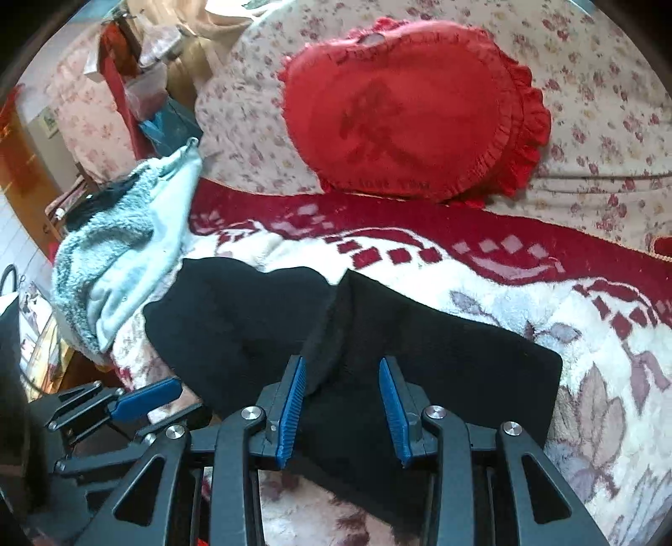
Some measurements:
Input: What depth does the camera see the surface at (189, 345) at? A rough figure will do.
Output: 21 cm
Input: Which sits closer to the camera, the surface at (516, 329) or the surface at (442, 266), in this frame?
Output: The surface at (516, 329)
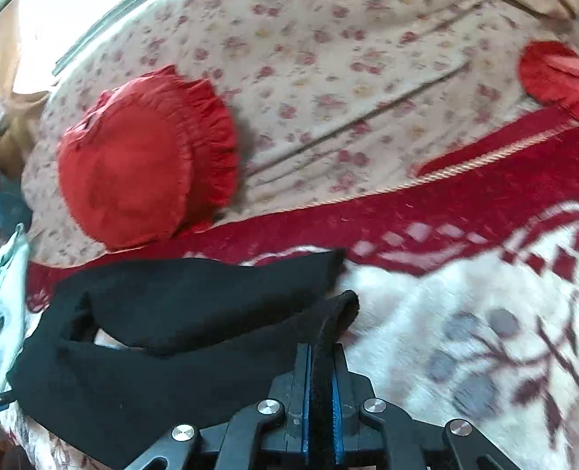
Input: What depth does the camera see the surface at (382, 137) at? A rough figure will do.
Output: 39 cm
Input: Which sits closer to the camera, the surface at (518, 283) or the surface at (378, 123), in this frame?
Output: The surface at (518, 283)
